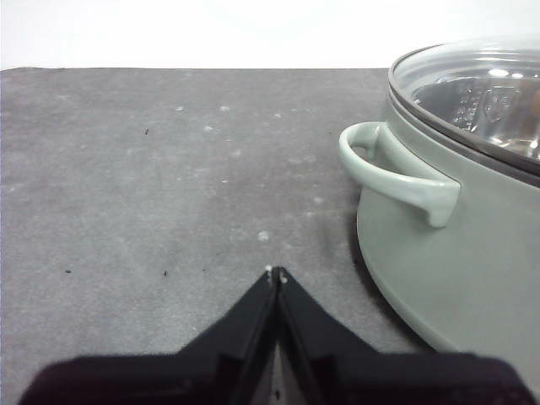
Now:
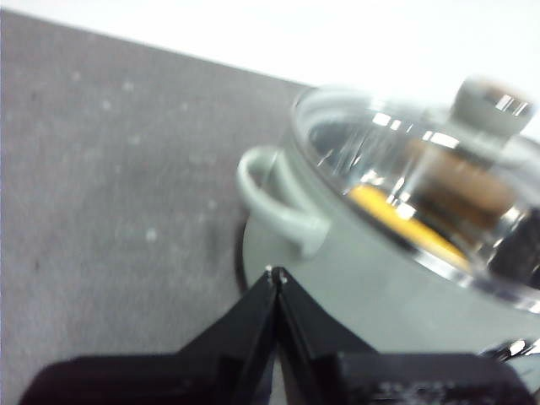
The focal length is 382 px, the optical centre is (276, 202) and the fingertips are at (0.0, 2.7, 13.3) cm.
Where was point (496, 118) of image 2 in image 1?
out of view
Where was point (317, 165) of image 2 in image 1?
[433, 119]
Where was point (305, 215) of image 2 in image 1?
[426, 179]
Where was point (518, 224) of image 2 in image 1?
out of view
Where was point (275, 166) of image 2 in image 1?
[380, 137]
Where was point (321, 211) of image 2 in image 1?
[445, 172]
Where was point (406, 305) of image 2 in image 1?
out of view
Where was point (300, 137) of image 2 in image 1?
[405, 99]
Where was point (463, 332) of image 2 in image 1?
out of view
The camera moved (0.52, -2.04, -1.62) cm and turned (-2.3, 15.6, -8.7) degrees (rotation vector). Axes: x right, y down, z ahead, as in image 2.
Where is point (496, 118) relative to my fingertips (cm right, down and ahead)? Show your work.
Match in image 1: out of view, so can't triangulate
Depth by eye ≈ 22.8 cm
Right of the camera = (x - centre x) × depth / focal length = (496 - 276) × 22.8 / 382 = 13.1 cm
Down from the camera = (y - centre y) × depth / focal length = (118 - 202) × 22.8 / 382 = -5.0 cm
Offset = (right, down, depth) - fingertips = (13.1, -5.0, 22.8) - (0.0, 2.7, 13.3) = (13.1, -7.7, 9.5) cm
Between the fingers? no
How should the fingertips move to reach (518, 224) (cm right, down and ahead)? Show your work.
Match in image 1: out of view, so can't triangulate
Depth by eye ≈ 31.5 cm
Right of the camera ≈ 19.8 cm
Down from the camera ≈ 1.7 cm
Offset = (right, down, depth) - fingertips = (19.8, 1.7, 31.5) - (0.0, 2.7, 13.3) = (19.8, -1.0, 18.2) cm
Between the fingers? no
